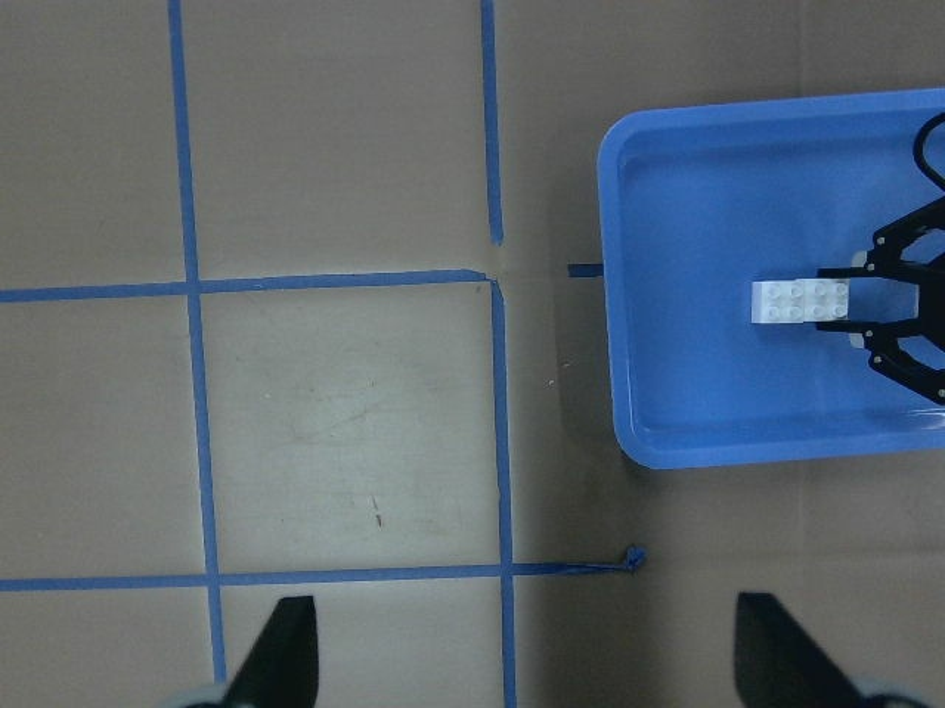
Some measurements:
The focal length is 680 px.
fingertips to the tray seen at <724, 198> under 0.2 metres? No.
